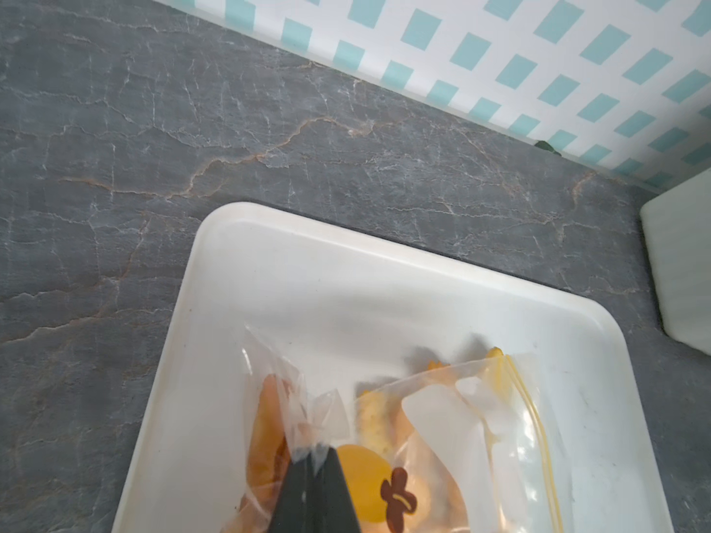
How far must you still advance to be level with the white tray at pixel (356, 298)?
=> 152mm
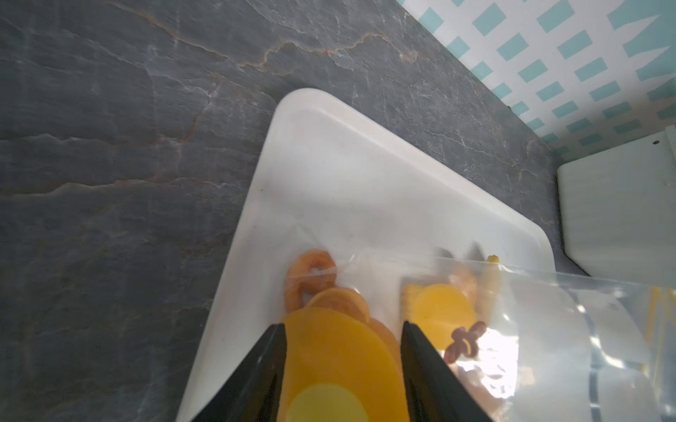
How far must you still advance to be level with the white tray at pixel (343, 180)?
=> 102mm
